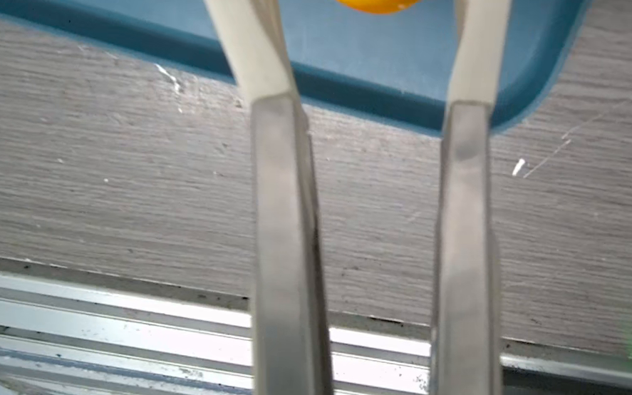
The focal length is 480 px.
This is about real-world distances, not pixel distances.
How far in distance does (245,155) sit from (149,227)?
0.225 ft

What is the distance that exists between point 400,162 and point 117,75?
12.6cm

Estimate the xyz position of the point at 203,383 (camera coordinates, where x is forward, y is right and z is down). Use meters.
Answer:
(0.309, -0.066, 0.106)

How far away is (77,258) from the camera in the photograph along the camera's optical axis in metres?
0.279

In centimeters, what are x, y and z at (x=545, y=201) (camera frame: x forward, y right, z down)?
(20.3, 10.3, 0.2)

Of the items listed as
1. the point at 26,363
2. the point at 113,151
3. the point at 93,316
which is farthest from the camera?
the point at 26,363

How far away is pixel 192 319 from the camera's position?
28.6 cm

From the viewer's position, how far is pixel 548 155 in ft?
0.630

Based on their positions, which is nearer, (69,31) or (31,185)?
(69,31)

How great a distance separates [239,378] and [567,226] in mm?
206

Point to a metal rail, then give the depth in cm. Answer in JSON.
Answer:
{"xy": [102, 316], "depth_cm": 29.8}

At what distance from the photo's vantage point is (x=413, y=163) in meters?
0.208

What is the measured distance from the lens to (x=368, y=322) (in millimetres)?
266

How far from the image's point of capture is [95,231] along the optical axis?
26.7cm

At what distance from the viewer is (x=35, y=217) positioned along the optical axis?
0.270 m

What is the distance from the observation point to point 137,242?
265mm

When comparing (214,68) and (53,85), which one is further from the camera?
(53,85)

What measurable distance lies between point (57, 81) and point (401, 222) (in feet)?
0.531
